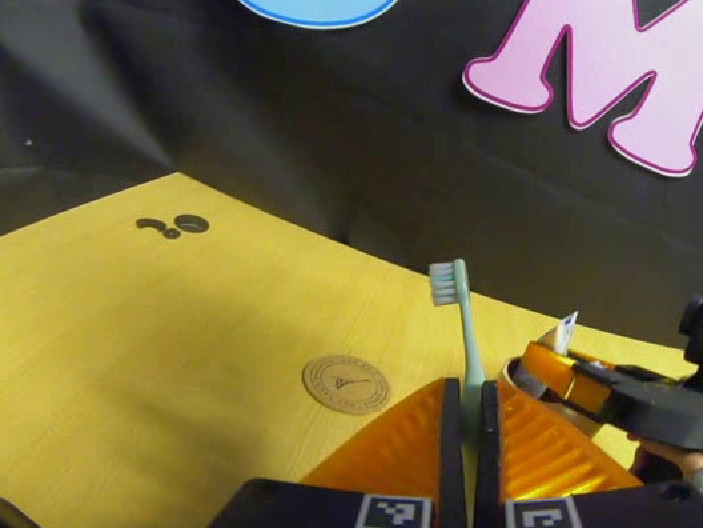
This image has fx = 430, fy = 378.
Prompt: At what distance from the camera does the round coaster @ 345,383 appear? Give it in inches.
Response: Maybe 17.7 in.

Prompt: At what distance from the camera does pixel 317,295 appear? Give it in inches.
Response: Maybe 22.9 in.

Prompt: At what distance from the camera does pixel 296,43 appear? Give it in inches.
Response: Maybe 19.9 in.

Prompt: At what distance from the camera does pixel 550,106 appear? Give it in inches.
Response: Maybe 18.0 in.

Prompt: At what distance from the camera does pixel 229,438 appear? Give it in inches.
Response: Maybe 13.6 in.

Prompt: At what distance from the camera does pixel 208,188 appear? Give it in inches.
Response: Maybe 29.6 in.

